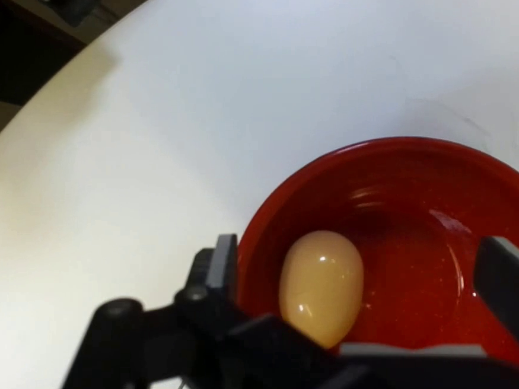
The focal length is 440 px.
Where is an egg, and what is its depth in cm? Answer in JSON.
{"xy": [320, 287], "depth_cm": 24.0}
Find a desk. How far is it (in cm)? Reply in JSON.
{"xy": [107, 184], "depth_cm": 27.6}
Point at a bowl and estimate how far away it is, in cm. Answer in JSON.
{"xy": [408, 273], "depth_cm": 26.3}
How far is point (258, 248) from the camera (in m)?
0.222
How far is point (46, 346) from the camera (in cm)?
29.0
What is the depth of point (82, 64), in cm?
27.0
